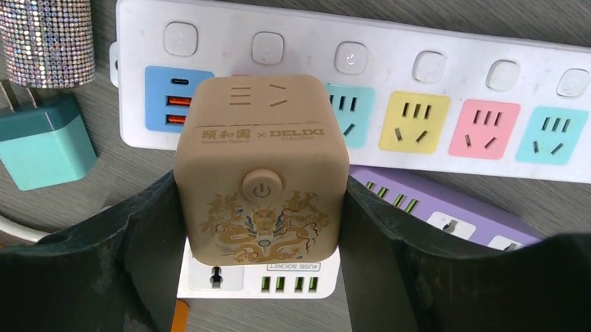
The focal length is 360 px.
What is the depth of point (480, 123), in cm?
19.5
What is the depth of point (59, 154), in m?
0.189
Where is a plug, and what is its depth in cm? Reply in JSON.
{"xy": [35, 132], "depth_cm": 18.3}
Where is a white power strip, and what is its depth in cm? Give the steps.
Position in the image: (469, 103)
Endpoints: (360, 164), (372, 20)
Span in pixels = sqrt((372 - 360)**2 + (164 - 20)**2) = 144 px
True span ~ 7.7 cm
Distance = focal length * true span / span in pixels = 360 * 7.7 / 144 = 19.2 cm
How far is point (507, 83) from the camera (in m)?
0.186
